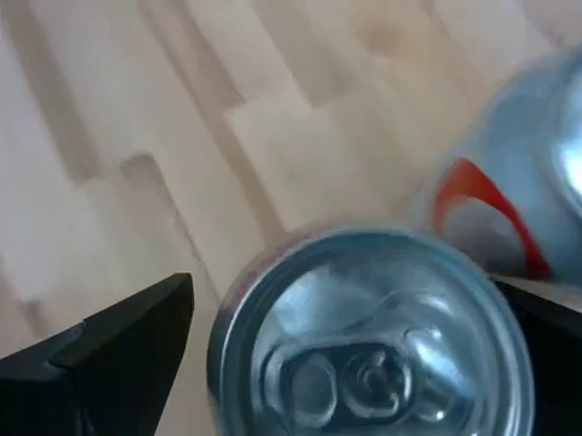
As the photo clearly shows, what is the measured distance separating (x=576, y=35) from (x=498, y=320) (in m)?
0.226

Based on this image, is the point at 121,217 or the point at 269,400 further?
the point at 121,217

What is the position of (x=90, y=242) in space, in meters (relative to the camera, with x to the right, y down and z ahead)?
(-0.101, 0.012, 0.197)

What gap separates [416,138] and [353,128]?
0.034 meters

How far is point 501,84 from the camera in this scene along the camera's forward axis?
0.703 feet

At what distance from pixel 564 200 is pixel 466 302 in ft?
0.092

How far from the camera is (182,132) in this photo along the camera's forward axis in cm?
21.0

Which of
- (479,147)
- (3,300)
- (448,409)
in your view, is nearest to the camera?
(448,409)

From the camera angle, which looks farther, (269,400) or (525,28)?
(525,28)

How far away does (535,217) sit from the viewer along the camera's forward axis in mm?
81

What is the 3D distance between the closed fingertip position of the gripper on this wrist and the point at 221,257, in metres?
0.097

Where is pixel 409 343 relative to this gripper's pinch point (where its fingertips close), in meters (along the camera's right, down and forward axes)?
(0.013, 0.006, -0.030)

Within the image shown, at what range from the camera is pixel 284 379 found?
0.079m

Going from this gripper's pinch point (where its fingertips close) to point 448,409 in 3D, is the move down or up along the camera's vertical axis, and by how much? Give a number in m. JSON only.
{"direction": "down", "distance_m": 0.019}

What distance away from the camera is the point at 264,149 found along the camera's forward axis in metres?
0.207

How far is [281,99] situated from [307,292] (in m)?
0.155

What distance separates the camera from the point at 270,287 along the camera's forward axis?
8.0cm

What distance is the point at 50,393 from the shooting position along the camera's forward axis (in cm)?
5.3

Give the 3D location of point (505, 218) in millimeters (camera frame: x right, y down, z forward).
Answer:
(49, 0, 89)

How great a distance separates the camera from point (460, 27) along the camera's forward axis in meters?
0.223

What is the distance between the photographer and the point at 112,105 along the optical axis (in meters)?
0.214

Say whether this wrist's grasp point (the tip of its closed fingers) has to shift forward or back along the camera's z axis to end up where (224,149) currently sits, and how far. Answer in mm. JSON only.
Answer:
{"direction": "forward", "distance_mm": 98}

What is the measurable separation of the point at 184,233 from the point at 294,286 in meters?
0.129

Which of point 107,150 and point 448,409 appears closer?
point 448,409

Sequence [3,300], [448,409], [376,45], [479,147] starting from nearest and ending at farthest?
[448,409]
[479,147]
[3,300]
[376,45]

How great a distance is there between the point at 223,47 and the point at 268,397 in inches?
7.77

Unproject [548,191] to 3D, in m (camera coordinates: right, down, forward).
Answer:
(0.052, -0.005, 0.079)
